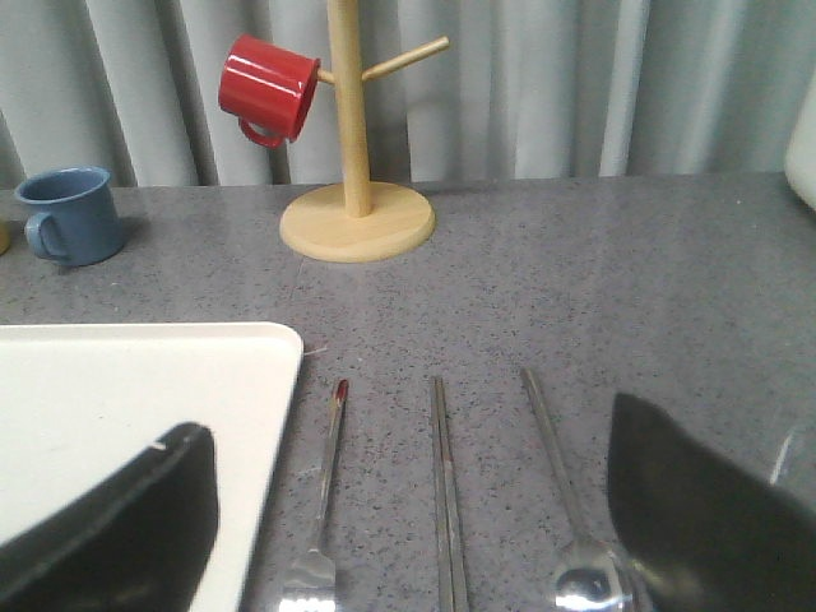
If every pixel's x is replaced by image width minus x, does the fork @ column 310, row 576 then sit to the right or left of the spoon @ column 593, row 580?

right

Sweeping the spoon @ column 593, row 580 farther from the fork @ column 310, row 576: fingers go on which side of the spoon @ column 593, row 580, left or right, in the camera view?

left

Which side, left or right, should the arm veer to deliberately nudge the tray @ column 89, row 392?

left

